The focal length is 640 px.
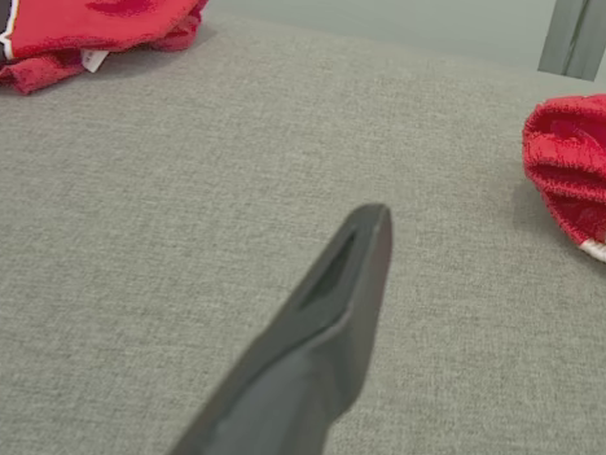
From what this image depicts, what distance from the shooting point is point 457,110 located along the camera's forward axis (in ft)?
1.164

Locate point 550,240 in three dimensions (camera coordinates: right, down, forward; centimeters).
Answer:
(10.8, 0.6, 26.6)

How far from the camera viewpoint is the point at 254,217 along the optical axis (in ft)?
0.903

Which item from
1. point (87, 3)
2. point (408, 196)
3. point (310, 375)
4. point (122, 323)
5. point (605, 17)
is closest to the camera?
point (310, 375)

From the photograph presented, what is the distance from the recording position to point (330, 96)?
359mm

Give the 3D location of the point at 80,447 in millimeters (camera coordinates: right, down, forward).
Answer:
(-59, 61, 203)

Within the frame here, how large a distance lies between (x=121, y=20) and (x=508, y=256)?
23.5cm

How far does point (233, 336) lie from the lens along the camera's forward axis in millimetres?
230

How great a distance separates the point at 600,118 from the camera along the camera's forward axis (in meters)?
0.251

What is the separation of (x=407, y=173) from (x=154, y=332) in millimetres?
132

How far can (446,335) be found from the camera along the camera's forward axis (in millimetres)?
229

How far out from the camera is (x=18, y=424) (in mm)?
209

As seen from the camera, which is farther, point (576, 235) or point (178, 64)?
point (178, 64)

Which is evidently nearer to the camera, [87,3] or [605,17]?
[87,3]

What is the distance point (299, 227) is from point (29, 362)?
0.330 feet

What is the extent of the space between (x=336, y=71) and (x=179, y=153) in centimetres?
12.5

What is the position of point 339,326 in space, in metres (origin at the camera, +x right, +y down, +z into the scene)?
(0.005, 0.013, 0.084)

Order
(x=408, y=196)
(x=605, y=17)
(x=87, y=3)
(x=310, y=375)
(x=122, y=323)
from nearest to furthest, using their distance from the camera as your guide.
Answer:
(x=310, y=375) < (x=122, y=323) < (x=408, y=196) < (x=87, y=3) < (x=605, y=17)

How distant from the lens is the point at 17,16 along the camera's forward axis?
34.8 cm

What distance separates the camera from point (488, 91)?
1.268ft

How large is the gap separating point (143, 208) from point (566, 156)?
172 mm

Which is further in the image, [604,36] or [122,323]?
[604,36]

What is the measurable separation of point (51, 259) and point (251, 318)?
2.94 inches
